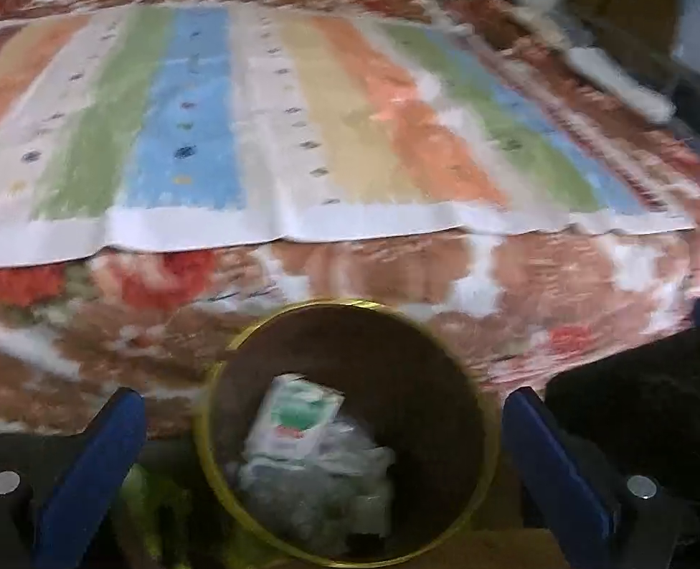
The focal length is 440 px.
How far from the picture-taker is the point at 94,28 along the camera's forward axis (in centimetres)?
70.5

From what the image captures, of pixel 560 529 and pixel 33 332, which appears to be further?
pixel 33 332

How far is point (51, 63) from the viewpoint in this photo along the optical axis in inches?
22.32

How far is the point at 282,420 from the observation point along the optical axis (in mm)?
439

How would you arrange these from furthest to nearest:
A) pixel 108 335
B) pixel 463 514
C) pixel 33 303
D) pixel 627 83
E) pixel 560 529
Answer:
pixel 627 83 → pixel 108 335 → pixel 33 303 → pixel 463 514 → pixel 560 529

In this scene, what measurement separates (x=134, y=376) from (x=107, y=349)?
54 mm

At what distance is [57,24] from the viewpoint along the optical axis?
0.722m

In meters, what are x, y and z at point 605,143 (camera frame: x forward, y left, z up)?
(0.745, -0.517, 0.275)

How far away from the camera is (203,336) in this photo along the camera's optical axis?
1.314 ft

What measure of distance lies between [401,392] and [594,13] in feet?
4.875

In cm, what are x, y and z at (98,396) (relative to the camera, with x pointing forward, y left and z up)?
(45.8, 30.1, -13.8)

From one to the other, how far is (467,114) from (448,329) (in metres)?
0.393

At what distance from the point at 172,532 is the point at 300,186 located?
54.2 cm

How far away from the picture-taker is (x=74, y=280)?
33.3 centimetres

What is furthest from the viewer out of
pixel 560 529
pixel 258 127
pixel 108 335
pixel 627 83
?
pixel 627 83

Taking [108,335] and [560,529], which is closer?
[560,529]

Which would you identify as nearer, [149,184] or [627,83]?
[149,184]

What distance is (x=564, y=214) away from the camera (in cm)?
50.6

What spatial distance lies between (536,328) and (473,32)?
3.372 ft

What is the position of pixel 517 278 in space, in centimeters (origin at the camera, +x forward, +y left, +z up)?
(46.1, -18.4, 0.6)

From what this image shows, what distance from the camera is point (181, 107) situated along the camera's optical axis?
508 mm

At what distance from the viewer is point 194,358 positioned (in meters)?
0.420

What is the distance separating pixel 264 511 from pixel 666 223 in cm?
69.8
